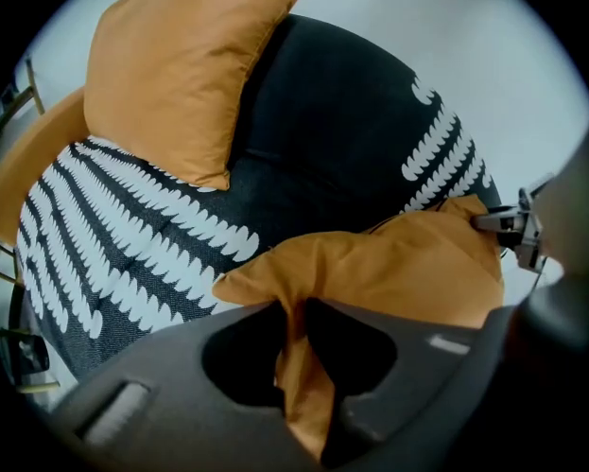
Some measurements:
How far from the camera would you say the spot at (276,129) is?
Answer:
I'd estimate 219 millimeters.
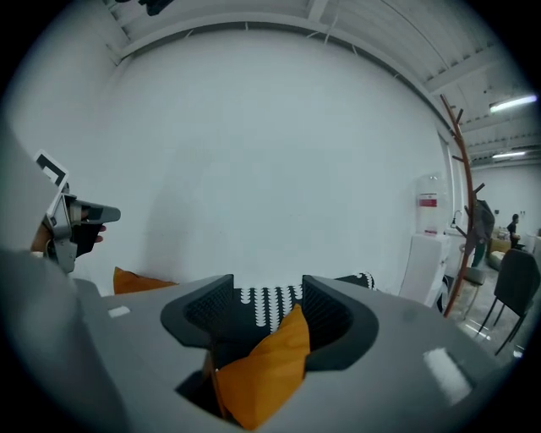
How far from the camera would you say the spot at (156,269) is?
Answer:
I'd estimate 543 millimeters.
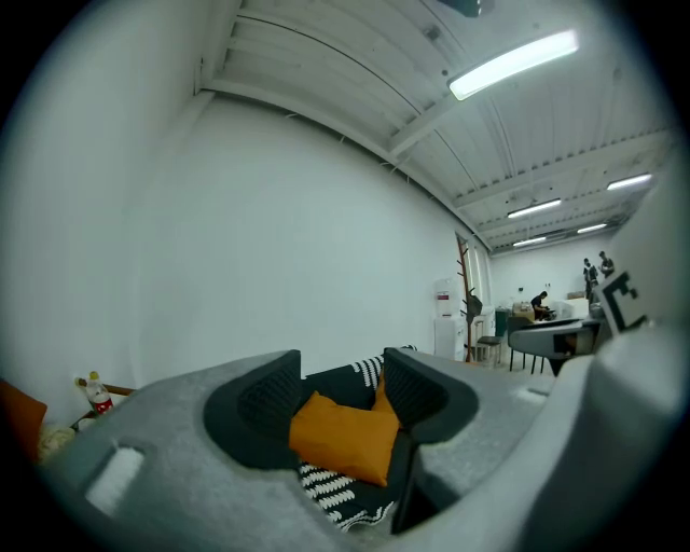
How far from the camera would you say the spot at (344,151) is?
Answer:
I'd estimate 1430 millimeters.
